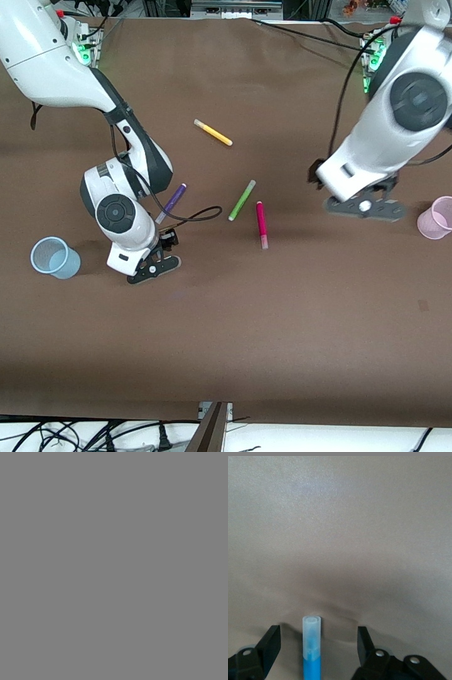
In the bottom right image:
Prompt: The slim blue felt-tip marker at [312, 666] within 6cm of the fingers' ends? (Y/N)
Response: Y

